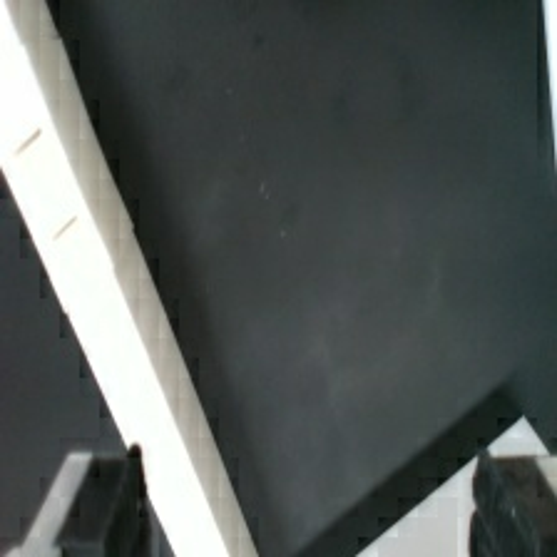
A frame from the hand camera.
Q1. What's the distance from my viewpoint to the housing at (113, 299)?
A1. 152mm

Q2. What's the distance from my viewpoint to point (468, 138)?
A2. 186mm

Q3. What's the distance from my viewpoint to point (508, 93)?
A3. 183mm

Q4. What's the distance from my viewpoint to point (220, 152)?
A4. 174mm

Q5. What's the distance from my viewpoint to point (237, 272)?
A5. 186mm

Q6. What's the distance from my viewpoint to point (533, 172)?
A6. 193mm

